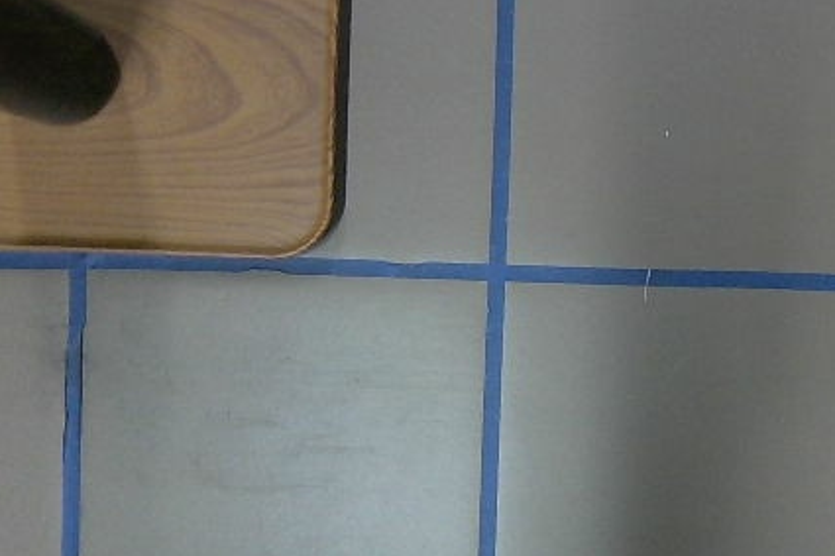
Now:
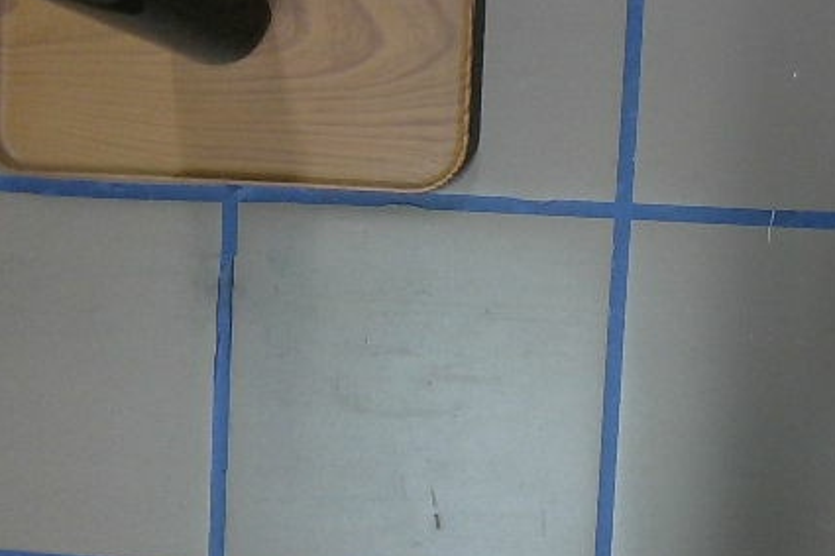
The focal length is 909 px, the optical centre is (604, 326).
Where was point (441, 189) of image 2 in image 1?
[305, 253]
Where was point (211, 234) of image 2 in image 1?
[57, 305]
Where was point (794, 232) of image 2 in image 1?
[670, 292]
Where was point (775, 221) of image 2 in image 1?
[650, 280]
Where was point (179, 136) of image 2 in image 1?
[21, 201]
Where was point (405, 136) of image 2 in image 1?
[266, 199]
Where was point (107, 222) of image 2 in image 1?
out of view
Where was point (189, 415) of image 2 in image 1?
[36, 498]
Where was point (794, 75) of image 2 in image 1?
[665, 134]
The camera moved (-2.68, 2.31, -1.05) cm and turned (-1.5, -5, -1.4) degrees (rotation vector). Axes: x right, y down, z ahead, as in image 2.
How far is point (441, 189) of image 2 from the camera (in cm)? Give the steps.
Same point in image 1: (305, 253)
Lens distortion: small
With the camera's turn undone = (305, 253) rotated by (1.5, 5, 1.4) degrees = (392, 225)
Parallax in x = 392 - 441 = -49 px
Pixels from centre = 392 - 604 = -212 px
Depth = (focal length * move right - pixels from centre * move ahead) / parallax = (909 * (-2.68) - (-212) * (-1.05)) / (-49) = (-2436.12 - 222.6) / (-49) = -2658.72 / (-49) = 54.3 cm
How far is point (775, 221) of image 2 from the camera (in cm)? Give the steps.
Same point in image 1: (650, 280)
Lens distortion: small
With the camera's turn undone = (650, 280) rotated by (1.5, 5, 1.4) degrees = (732, 258)
Parallax in x = 732 - 775 = -43 px
Pixels from centre = 732 - 604 = 128 px
Depth = (focal length * move right - pixels from centre * move ahead) / parallax = (909 * (-2.68) - 128 * (-1.05)) / (-43) = (-2436.12 - (-134.4)) / (-43) = -2301.72 / (-43) = 53.5 cm
